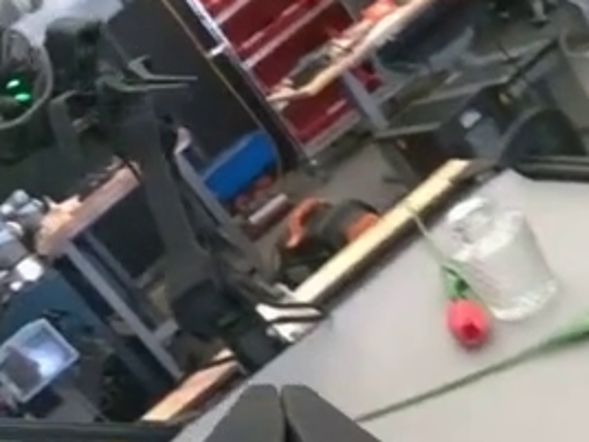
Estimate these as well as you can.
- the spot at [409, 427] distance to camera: 58.6 cm.
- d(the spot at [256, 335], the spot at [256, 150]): 389.1 cm.
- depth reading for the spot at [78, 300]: 275.1 cm.
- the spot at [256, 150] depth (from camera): 465.4 cm.
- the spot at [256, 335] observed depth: 81.3 cm.
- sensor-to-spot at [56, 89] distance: 65.9 cm.
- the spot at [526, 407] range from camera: 52.6 cm.
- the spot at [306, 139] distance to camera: 472.2 cm.
